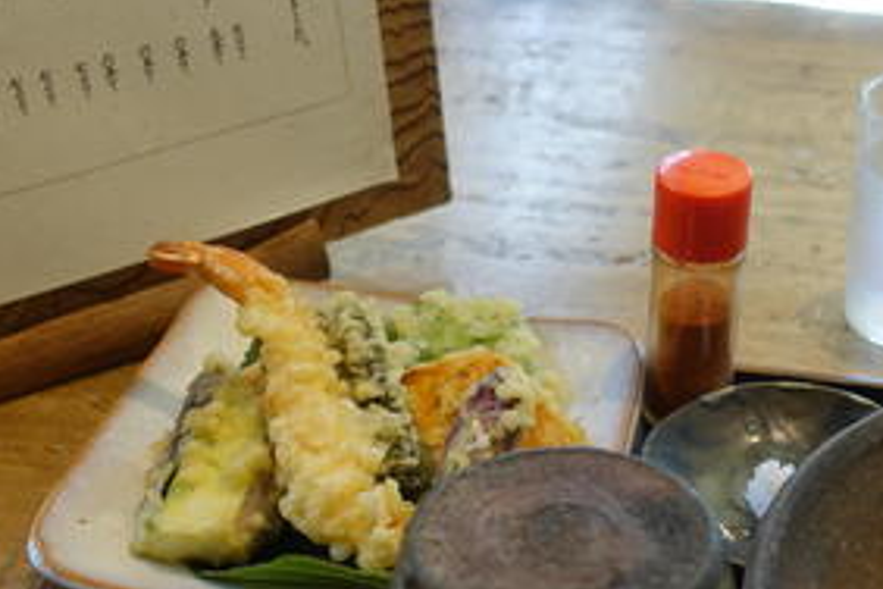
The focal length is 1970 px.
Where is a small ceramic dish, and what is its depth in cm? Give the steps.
Position in the image: (148, 421)
Edges: (29, 546), (637, 371)
Span in pixels = √((637 - 29)² + (546 - 371)²) = 633 px
Physical span ≈ 18.6 cm
Distance from the camera = focal length × physical span / span in pixels = 1970 × 18.6 / 633 = 57.9 cm
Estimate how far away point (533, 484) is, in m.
0.434
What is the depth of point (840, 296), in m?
0.742
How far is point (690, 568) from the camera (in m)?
0.417
